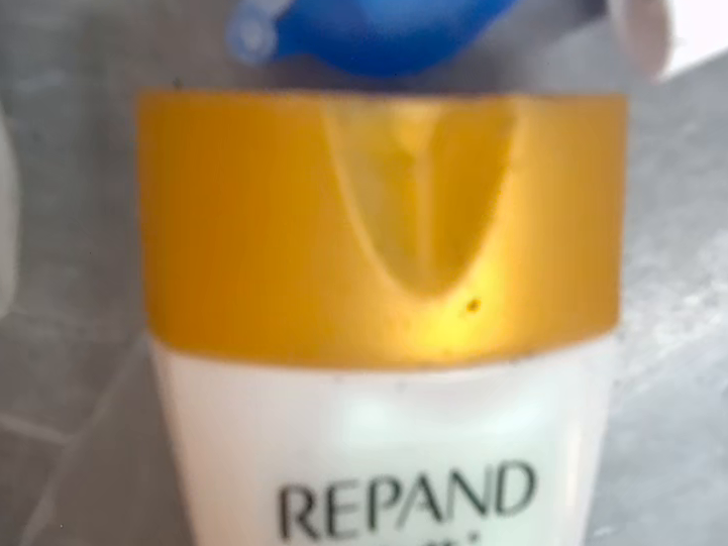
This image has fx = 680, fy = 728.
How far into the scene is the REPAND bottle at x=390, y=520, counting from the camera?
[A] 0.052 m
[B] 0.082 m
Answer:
[A] 0.052 m
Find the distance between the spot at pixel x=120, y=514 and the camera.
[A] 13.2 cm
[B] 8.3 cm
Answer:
[B] 8.3 cm
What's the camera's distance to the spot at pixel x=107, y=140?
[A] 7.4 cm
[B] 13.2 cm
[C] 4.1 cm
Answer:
[A] 7.4 cm
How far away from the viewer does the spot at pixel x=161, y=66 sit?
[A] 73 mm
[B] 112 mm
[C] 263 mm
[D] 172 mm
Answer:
[A] 73 mm
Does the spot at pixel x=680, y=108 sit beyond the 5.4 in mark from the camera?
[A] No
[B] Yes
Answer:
[A] No
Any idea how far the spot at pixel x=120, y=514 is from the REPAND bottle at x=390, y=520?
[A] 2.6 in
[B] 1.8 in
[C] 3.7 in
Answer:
[B] 1.8 in
